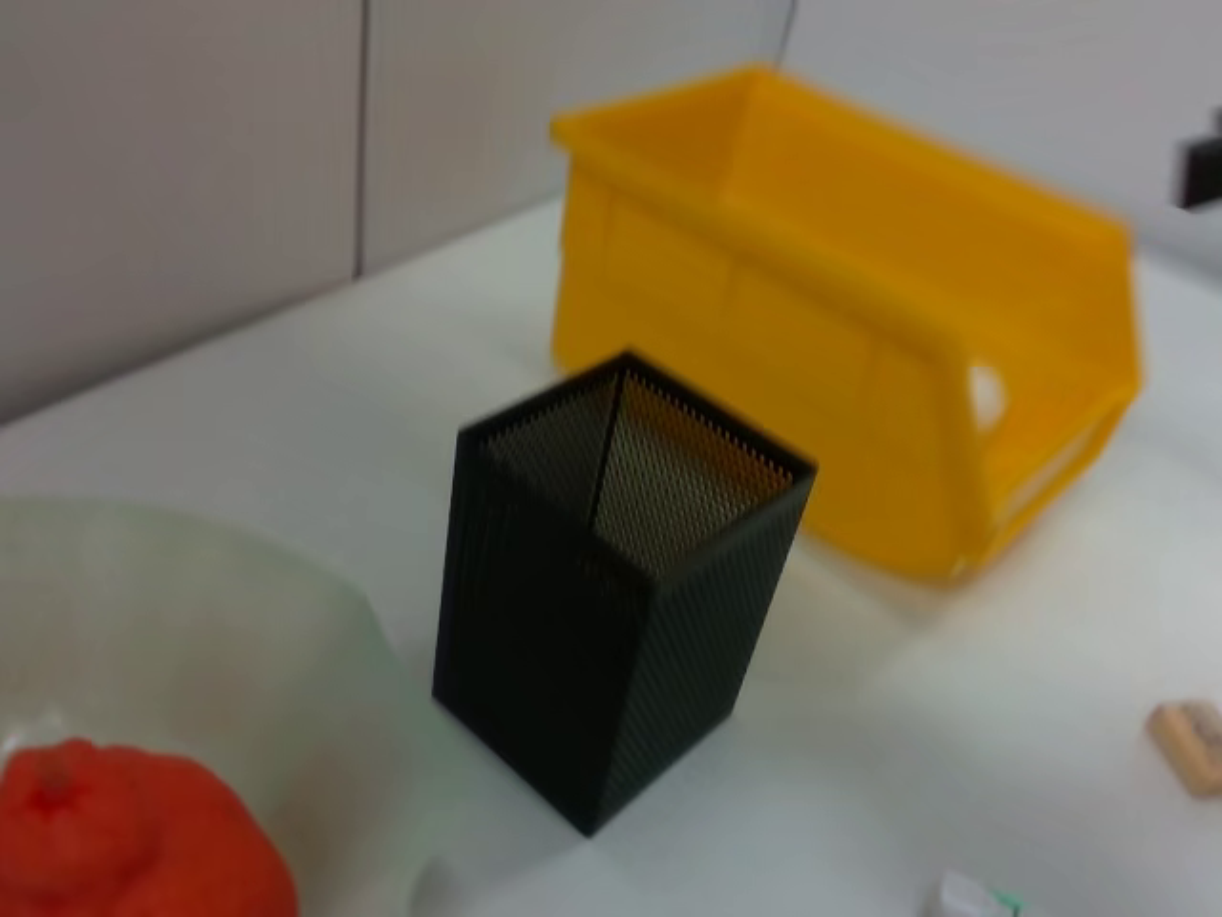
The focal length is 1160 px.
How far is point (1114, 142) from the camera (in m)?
0.731
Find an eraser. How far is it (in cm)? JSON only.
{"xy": [1196, 744], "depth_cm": 39.1}
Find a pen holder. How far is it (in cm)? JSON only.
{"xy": [611, 583], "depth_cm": 28.6}
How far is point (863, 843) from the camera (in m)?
0.355
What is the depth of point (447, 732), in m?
0.362
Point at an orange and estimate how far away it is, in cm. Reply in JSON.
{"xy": [132, 843], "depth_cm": 24.5}
